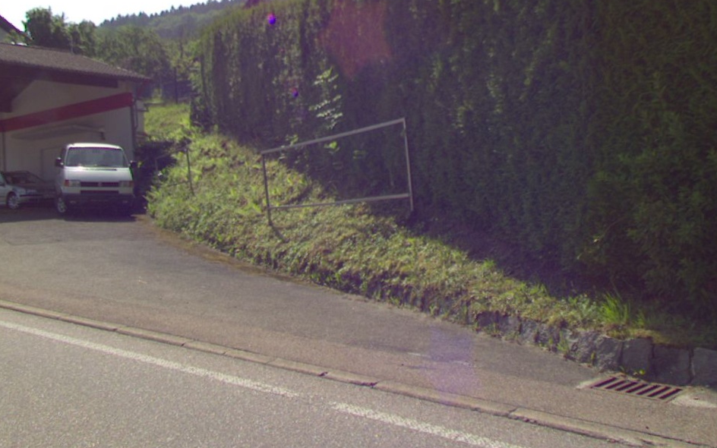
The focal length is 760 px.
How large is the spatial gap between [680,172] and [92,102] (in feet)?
78.4

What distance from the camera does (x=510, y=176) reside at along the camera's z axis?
752cm

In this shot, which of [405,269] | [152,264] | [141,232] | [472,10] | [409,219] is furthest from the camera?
[141,232]

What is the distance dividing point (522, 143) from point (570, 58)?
0.92 m

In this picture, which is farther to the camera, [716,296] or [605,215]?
[605,215]

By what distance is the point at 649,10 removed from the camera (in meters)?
6.06

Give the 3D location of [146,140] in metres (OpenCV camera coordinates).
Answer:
(-8.11, -3.08, 28.44)

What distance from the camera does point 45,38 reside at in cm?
4221

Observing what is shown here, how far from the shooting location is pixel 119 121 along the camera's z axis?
25.5 m

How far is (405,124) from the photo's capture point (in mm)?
9606

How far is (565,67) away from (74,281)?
23.7ft

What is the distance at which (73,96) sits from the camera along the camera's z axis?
88.1ft

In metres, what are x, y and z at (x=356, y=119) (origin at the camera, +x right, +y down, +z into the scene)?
(-0.03, -1.51, 11.18)

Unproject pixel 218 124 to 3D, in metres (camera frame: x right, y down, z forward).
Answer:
(-4.24, -2.90, 22.53)

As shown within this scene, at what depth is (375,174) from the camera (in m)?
10.9

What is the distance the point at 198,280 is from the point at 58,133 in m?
18.1

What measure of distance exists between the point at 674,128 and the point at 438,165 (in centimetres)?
342

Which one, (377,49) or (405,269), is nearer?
(405,269)

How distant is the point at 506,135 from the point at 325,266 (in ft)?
11.4

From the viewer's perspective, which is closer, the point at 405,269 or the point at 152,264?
the point at 405,269

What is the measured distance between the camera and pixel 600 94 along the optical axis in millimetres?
6281

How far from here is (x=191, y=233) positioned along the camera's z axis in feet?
52.6

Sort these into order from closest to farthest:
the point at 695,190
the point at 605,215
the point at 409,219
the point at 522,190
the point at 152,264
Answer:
the point at 695,190
the point at 605,215
the point at 522,190
the point at 409,219
the point at 152,264
